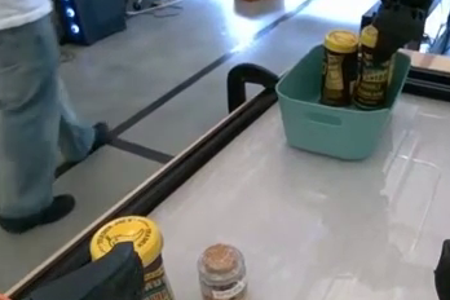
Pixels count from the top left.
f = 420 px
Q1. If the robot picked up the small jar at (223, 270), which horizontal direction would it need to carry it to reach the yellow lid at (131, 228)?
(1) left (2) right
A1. 1

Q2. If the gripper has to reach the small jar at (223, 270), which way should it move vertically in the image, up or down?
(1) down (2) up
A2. 1

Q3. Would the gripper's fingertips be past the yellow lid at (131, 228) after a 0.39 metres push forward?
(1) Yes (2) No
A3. 1

